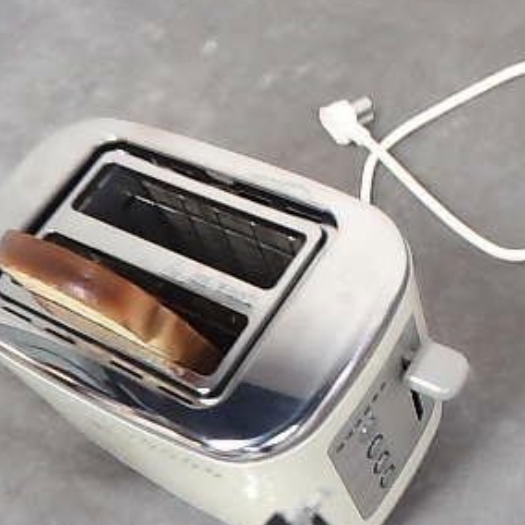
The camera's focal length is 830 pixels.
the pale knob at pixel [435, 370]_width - 0.03 m
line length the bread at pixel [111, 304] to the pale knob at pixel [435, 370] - 0.16 m
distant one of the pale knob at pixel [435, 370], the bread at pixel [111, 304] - the pale knob
